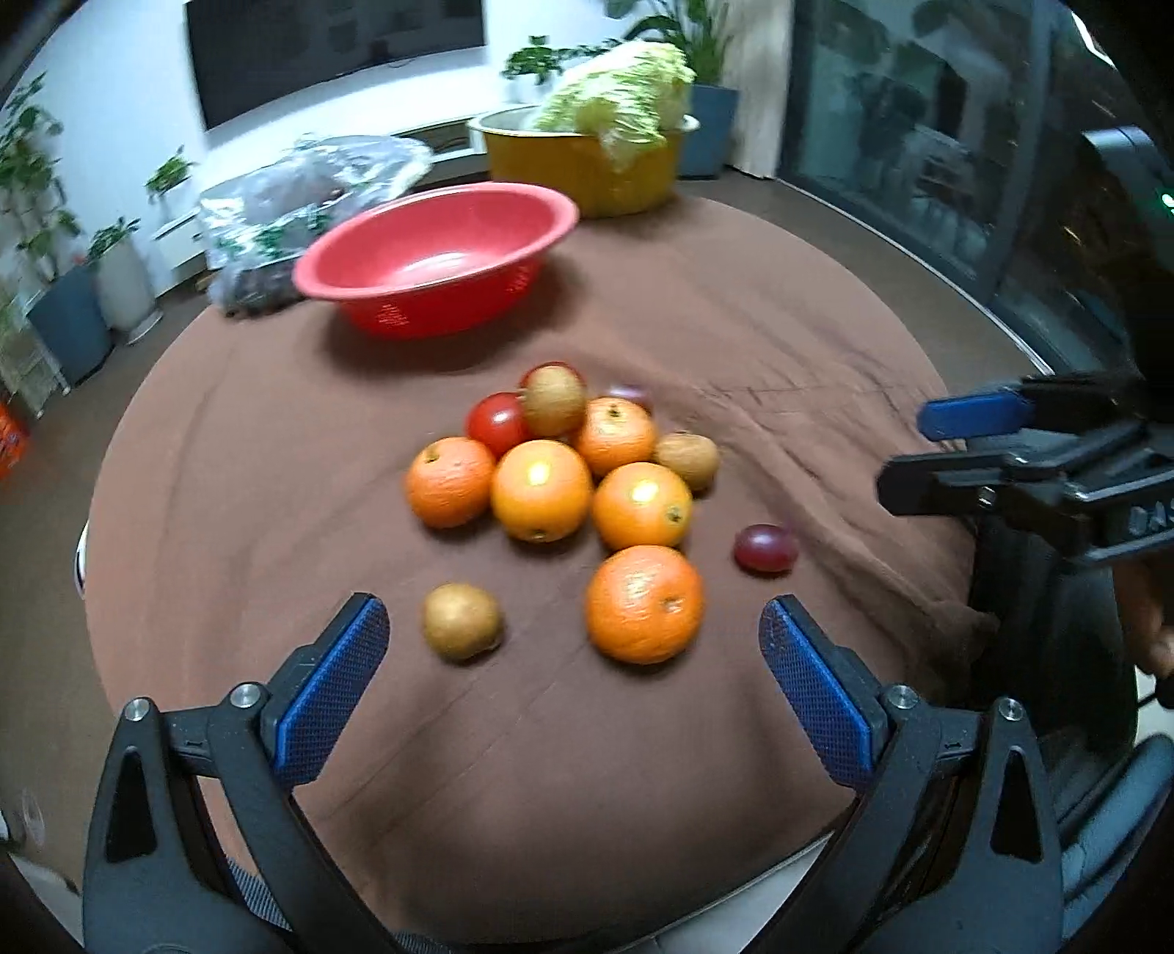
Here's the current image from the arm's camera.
[INFO] the brownish round fruit at (552,395) aperture needed: 0.026 metres
[INFO] spatial distance the red basket bowl at (430,263) to the brown fruit at (690,455): 0.280 metres
[INFO] more distant of the red basket bowl / the brownish round fruit at (552,395): the red basket bowl
[INFO] camera-to-brown fruit at (690,455) distance: 0.181 metres
[INFO] 3D dist the brownish round fruit at (552,395) to the cabbage at (629,94): 0.303 metres
